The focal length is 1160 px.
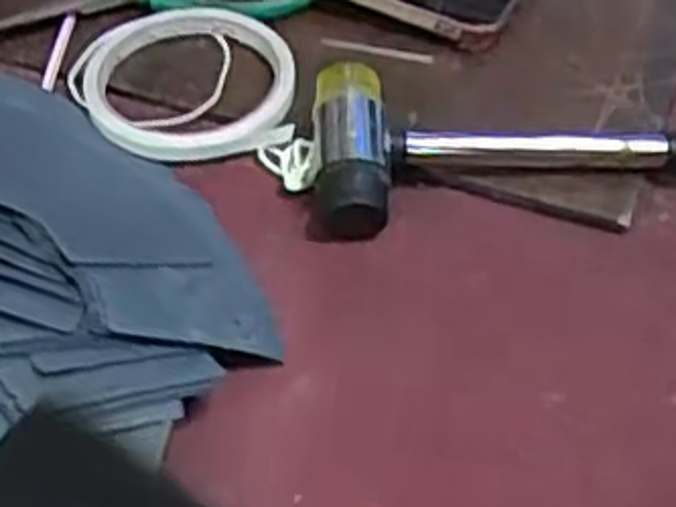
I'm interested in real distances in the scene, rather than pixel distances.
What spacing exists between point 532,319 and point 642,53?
155 mm

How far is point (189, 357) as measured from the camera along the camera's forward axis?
1.263 ft

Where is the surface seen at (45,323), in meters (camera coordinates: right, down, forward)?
(-0.095, 0.023, 0.372)

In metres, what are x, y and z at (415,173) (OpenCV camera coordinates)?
(0.030, -0.032, 0.466)

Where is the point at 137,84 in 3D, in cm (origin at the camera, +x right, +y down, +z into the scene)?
(-8.8, -7.4, 50.1)

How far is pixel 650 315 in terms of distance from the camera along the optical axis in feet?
1.434

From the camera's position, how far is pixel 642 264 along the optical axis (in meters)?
0.450

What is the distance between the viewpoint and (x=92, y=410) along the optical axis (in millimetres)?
360

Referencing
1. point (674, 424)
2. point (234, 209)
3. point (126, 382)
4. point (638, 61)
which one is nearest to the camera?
point (126, 382)

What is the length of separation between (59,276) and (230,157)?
0.114 m

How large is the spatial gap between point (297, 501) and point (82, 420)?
7.4cm

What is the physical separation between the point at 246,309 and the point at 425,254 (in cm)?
7.8

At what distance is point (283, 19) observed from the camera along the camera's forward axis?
0.535 meters

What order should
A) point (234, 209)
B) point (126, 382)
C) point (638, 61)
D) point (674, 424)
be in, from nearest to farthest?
point (126, 382) → point (674, 424) → point (234, 209) → point (638, 61)

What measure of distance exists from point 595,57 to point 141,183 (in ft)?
0.666

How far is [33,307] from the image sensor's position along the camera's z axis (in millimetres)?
376

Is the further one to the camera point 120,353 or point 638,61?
point 638,61

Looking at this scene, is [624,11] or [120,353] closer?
[120,353]

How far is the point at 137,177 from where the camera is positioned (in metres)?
0.464

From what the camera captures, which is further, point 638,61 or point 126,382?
point 638,61

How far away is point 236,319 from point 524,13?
0.675 ft

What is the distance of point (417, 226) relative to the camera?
45.4 centimetres

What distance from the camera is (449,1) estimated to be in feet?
2.138
